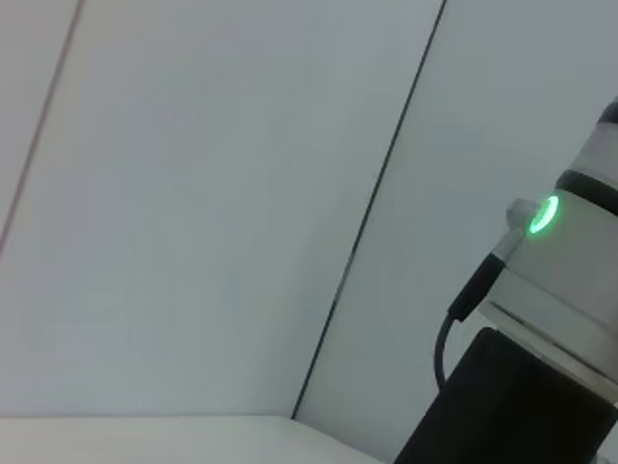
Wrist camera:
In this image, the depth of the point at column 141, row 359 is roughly 79 centimeters.
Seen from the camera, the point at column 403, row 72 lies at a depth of 96 centimeters.
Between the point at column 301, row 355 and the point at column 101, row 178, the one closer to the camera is the point at column 101, row 178.
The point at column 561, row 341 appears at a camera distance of 34 centimeters.
